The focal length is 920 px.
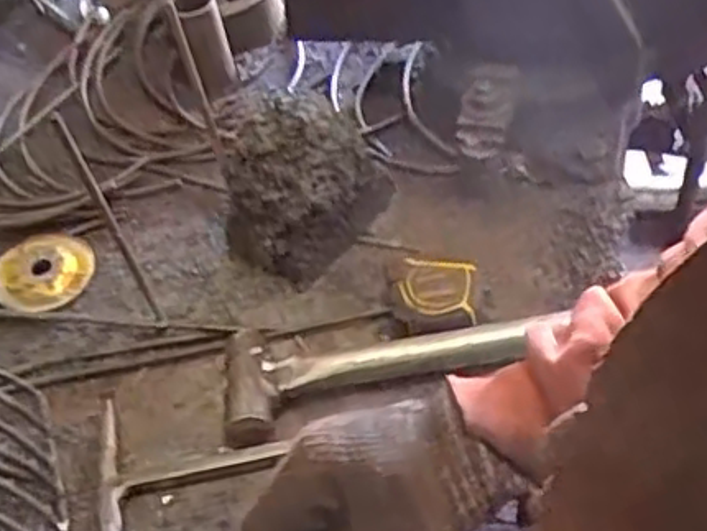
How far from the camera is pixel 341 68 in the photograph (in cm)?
77.9

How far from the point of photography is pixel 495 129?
2.073ft

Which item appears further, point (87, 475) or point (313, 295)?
point (313, 295)

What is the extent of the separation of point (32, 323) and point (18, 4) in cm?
37.0

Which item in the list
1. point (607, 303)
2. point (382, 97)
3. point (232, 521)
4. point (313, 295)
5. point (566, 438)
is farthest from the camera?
point (382, 97)

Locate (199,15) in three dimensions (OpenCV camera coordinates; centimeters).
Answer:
(-12.4, -20.2, 74.9)

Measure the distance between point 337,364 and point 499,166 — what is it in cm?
20.2

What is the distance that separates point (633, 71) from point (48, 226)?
0.46 m

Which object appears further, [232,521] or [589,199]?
[589,199]

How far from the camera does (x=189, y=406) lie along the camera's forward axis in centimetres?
58.1

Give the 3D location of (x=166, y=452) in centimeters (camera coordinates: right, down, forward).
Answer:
(-11.5, 11.5, 56.3)

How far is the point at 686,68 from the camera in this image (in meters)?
0.69

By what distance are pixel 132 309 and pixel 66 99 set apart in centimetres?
23.9

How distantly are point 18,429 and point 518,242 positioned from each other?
347mm

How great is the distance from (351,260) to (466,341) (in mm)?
128

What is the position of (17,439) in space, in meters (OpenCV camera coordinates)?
(-0.196, 0.102, 0.536)

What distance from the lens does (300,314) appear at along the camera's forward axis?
61.7 cm

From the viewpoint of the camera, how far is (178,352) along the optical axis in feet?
2.00

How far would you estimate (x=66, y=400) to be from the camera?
59.2 cm

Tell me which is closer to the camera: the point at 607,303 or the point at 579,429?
the point at 579,429

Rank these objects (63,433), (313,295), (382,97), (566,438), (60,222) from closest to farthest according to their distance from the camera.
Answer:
(566,438)
(63,433)
(313,295)
(60,222)
(382,97)

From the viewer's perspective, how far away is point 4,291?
648 mm

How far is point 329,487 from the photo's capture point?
1.351 ft
